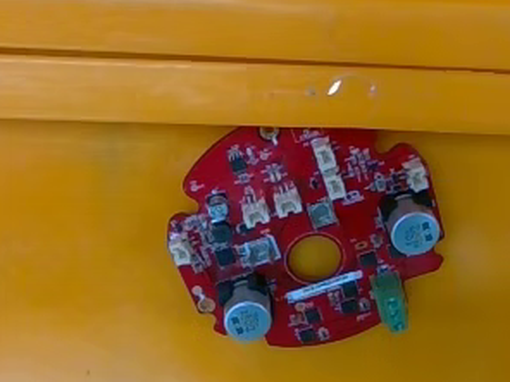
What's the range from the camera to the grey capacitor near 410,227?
21.8 centimeters
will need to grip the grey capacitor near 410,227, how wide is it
1.8 centimeters
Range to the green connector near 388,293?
23.6 centimeters
